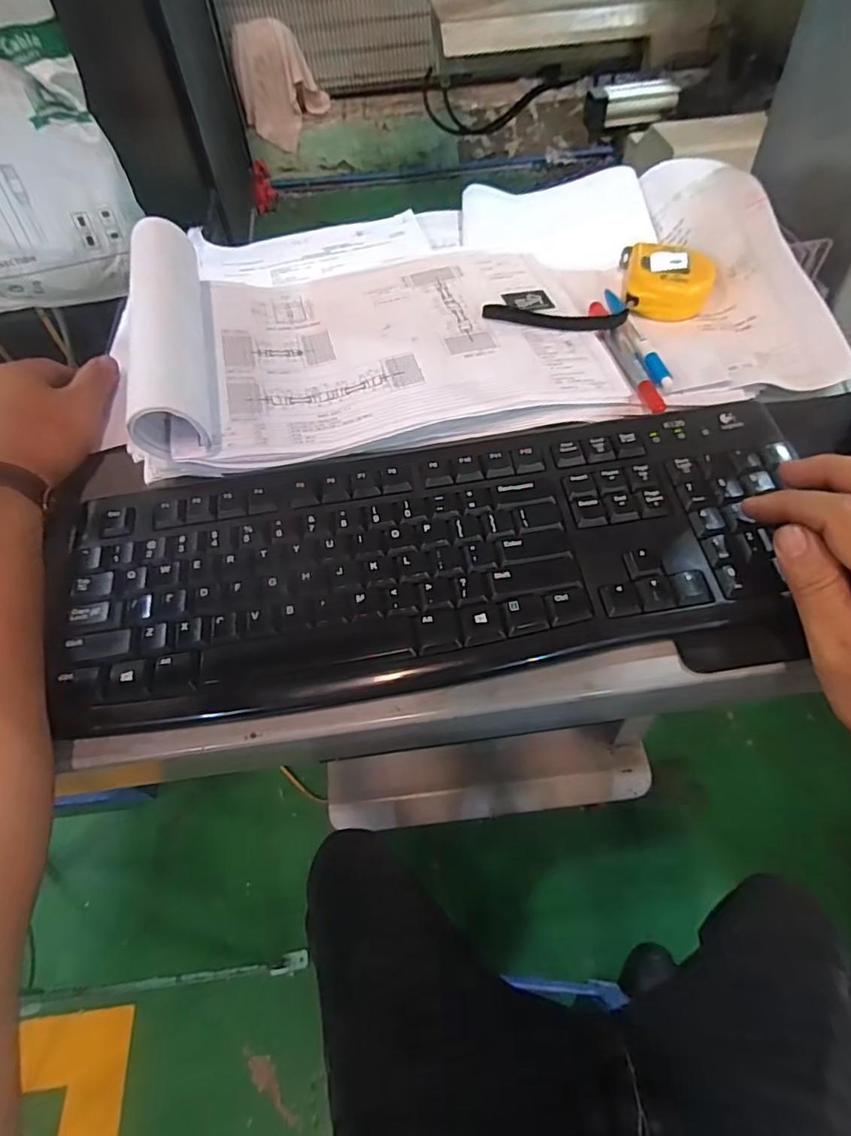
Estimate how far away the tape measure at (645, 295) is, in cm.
42.7
